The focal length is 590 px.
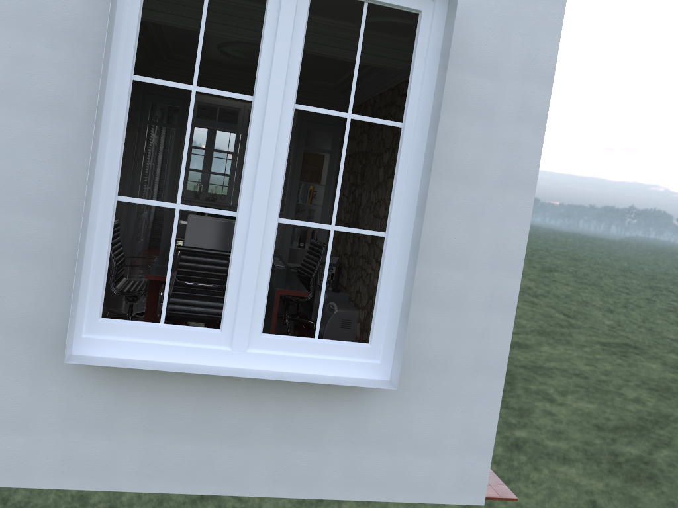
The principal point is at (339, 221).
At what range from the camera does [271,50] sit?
2716 mm

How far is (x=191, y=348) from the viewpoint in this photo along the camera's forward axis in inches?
107

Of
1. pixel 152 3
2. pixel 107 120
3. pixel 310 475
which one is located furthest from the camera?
pixel 152 3

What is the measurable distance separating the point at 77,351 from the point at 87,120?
3.45 ft

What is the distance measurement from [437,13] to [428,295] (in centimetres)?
142

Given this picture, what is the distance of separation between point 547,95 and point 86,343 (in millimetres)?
2609

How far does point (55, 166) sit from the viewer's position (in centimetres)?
268

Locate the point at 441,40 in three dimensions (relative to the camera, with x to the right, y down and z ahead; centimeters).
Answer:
(50, -88, 286)

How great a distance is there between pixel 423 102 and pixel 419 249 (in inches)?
29.6

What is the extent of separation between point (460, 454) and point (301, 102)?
6.04 m

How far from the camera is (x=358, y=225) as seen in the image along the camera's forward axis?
22.4 feet

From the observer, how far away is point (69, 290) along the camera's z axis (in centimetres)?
273

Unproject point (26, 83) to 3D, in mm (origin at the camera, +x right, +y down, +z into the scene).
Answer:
(-1404, -618, 2631)

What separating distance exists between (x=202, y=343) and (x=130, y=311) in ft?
10.0

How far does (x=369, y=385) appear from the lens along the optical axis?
2.80 meters

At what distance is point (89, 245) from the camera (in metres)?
2.61

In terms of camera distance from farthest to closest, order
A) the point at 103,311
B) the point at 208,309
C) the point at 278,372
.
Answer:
the point at 103,311 > the point at 208,309 > the point at 278,372

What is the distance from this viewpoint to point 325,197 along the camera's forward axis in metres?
8.51

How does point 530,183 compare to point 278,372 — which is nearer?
point 278,372

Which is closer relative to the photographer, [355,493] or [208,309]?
[355,493]

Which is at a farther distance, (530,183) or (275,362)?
(530,183)

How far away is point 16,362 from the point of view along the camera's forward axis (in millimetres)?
2708

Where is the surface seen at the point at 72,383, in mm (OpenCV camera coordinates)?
(-1256, 765, 2764)
